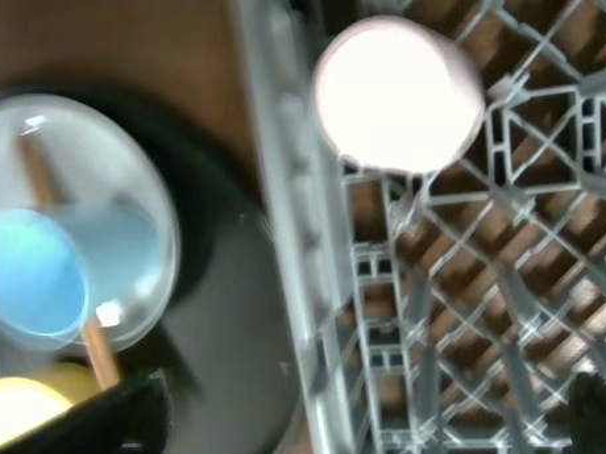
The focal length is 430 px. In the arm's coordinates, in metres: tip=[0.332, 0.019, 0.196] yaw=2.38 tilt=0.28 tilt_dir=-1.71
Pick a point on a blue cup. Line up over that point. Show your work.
Blue cup: at (61, 261)
Where the gripper would land: (416, 228)
Offset right in the picture ≈ -0.197 m
Offset up in the picture ≈ -0.011 m
Picture right, in the arm's axes = (cos(yaw), sin(yaw)) = (cos(2.38), sin(2.38)) = (-0.724, 0.690)
Picture up, in the arm's axes = (-sin(yaw), cos(yaw)) = (-0.690, -0.724)
Move = offset right × picture right + offset up × picture up = -0.197 × (-0.724, 0.690) + (-0.011) × (-0.690, -0.724) = (0.150, -0.128) m
Target = tip + move = (0.332, 0.019) + (0.150, -0.128) = (0.482, -0.109) m
Distance to move = √(0.150² + (-0.128)²) = 0.197 m
Already lined up (within 0.02 m)? 0.197 ≥ 0.02, so no
